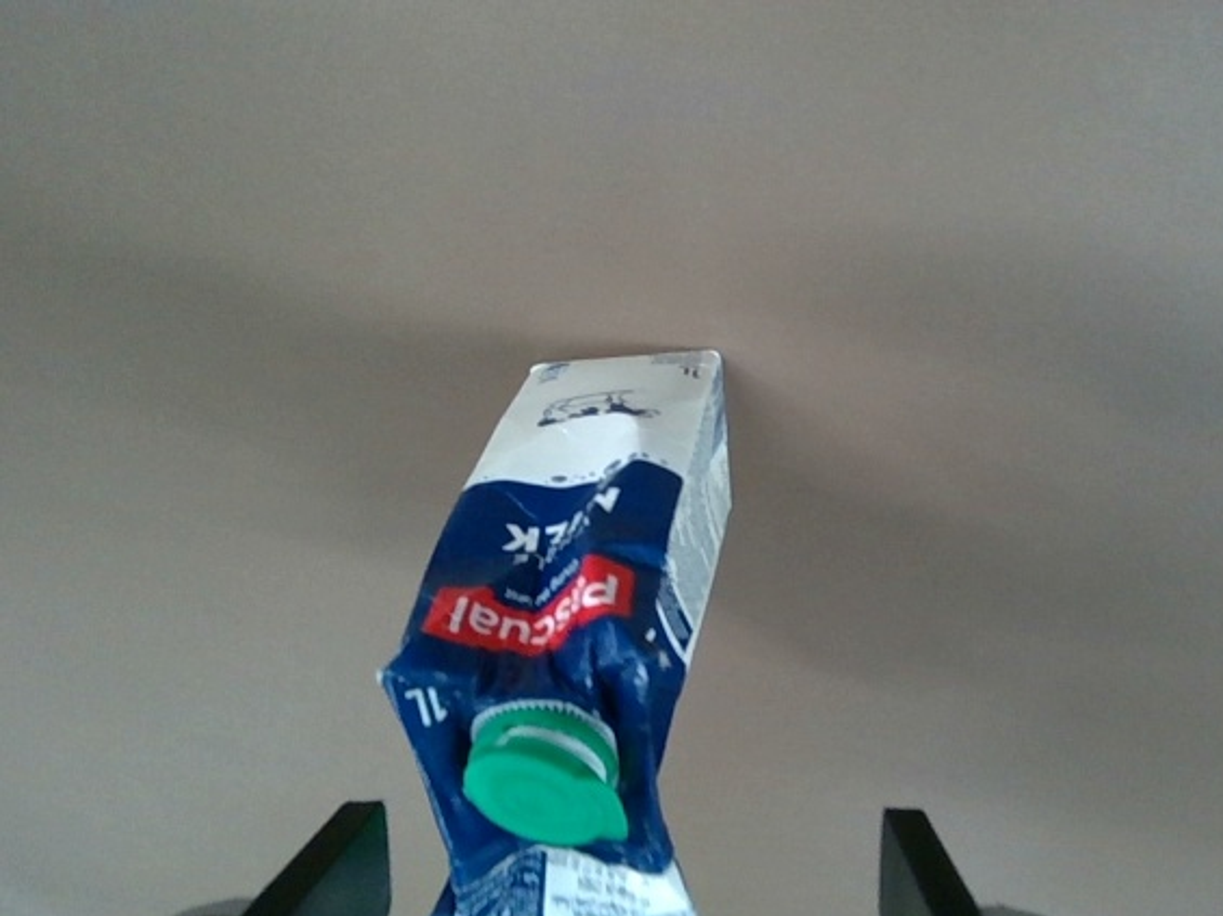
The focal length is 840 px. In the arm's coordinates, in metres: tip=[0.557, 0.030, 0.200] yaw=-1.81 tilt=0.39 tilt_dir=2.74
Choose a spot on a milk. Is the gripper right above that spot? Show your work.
Milk: pixel (574, 694)
Where the gripper would land: (646, 799)
Gap right in the picture ≈ -0.014 m
Gap up in the picture ≈ 0.020 m
Picture right, in the arm's axes = (cos(yaw), sin(yaw)) = (cos(-1.81), sin(-1.81)) = (-0.237, -0.972)
Picture up, in the arm's axes = (-sin(yaw), cos(yaw)) = (0.972, -0.237)
Move = gap right · picture right + gap up · picture up = -0.014 · (-0.237, -0.972) + 0.020 · (0.972, -0.237) = (0.023, 0.009) m
Goal = tip + move = (0.557, 0.030) + (0.023, 0.009) = (0.580, 0.039) m
Length of the move = √(0.023² + 0.009²) = 0.025 m
Lined up (within 0.02 m)? 0.025 ≥ 0.02, so no
